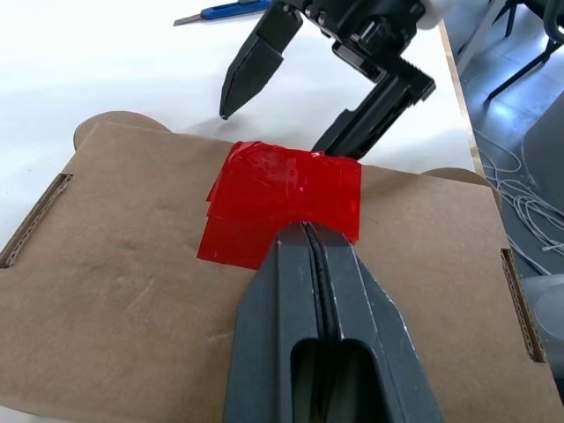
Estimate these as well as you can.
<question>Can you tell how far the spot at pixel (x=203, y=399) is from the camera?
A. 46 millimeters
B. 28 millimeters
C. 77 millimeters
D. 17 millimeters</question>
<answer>C</answer>
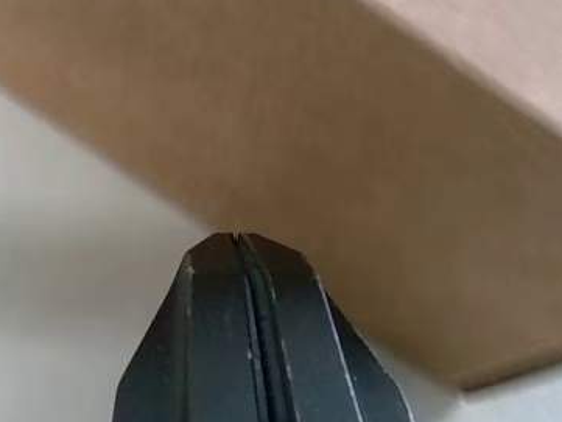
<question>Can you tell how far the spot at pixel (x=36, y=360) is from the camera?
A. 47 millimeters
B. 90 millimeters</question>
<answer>B</answer>
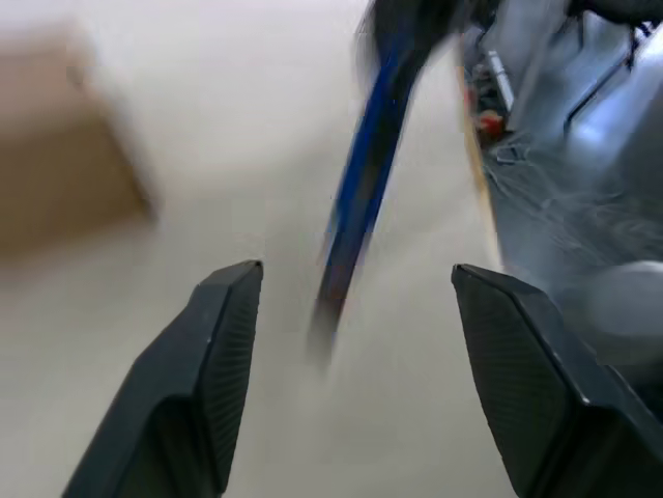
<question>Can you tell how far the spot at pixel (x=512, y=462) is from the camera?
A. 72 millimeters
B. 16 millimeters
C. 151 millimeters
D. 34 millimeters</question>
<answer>A</answer>
